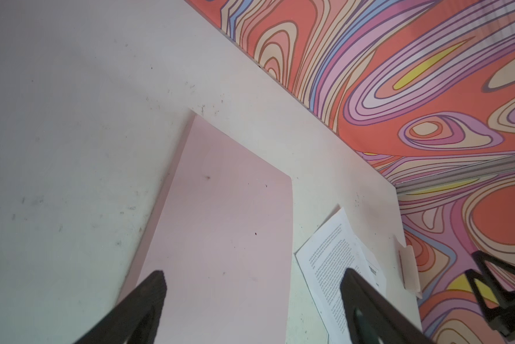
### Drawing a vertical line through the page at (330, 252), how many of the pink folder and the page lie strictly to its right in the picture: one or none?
none

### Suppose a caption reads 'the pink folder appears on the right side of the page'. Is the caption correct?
no

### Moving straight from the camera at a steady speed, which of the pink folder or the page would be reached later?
the page

